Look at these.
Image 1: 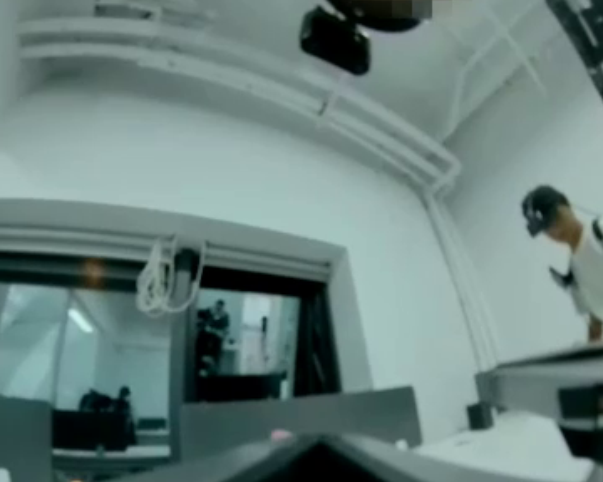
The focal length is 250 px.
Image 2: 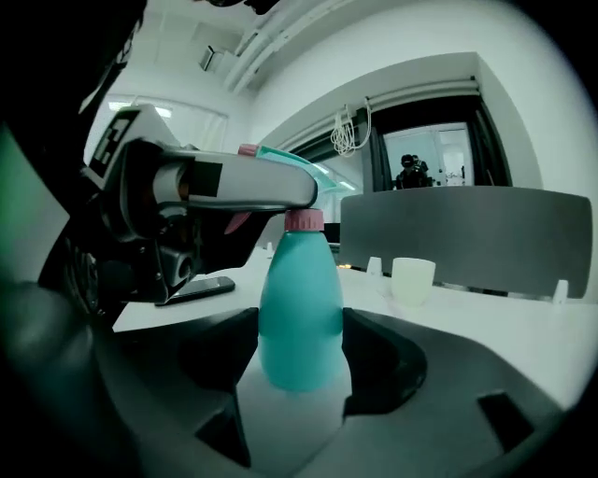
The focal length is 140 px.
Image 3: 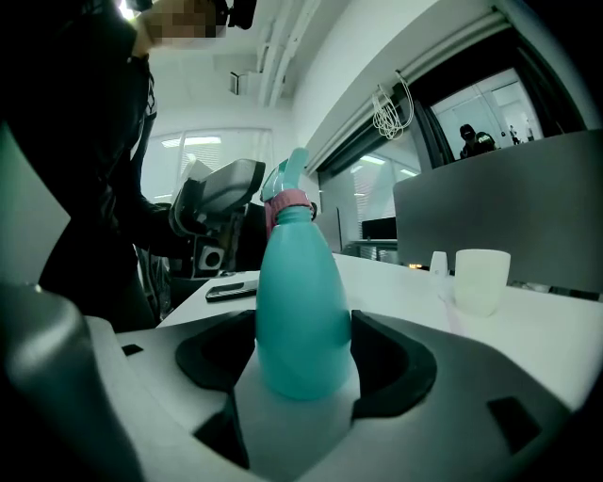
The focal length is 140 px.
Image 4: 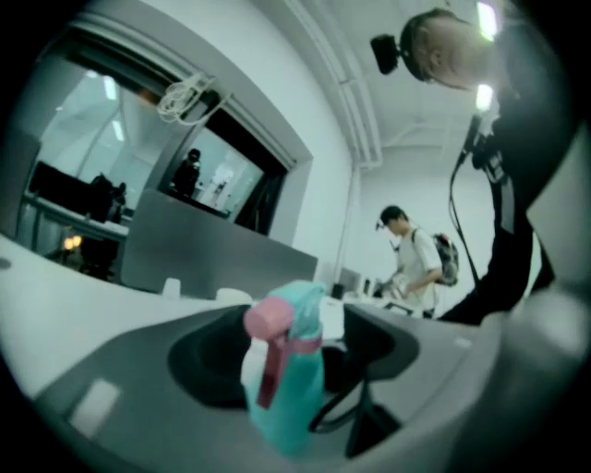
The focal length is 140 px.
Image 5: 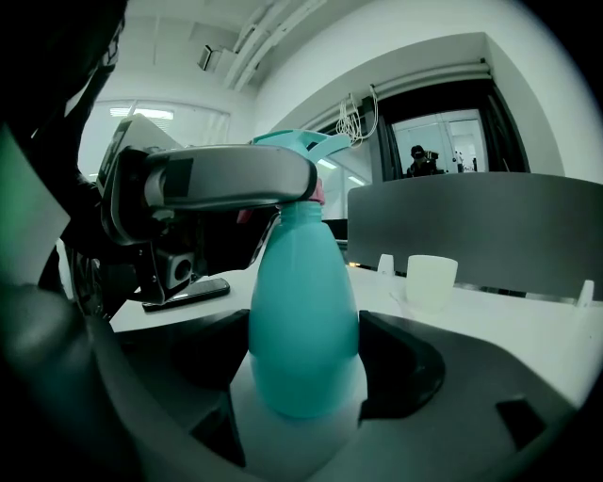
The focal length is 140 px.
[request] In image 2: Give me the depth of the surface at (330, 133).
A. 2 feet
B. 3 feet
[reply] B. 3 feet
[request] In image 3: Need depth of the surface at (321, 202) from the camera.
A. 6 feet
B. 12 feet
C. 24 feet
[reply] A. 6 feet
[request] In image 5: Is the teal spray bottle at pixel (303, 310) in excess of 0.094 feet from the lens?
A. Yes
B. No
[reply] A. Yes
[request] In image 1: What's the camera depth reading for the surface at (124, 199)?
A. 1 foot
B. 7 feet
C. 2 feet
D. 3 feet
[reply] D. 3 feet
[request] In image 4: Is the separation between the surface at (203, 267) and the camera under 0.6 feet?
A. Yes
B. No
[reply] B. No
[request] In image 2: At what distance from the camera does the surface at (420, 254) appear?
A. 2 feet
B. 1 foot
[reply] B. 1 foot
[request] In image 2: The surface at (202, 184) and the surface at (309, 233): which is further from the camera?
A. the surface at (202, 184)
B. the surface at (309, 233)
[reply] B. the surface at (309, 233)
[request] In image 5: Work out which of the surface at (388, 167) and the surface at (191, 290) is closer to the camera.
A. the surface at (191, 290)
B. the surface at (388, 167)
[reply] A. the surface at (191, 290)
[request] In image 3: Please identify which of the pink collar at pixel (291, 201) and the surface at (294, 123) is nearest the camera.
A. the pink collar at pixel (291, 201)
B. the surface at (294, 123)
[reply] A. the pink collar at pixel (291, 201)
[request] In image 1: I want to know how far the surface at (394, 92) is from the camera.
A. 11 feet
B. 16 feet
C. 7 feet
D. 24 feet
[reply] C. 7 feet
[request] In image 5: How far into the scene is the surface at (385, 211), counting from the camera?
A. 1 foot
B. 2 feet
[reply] A. 1 foot
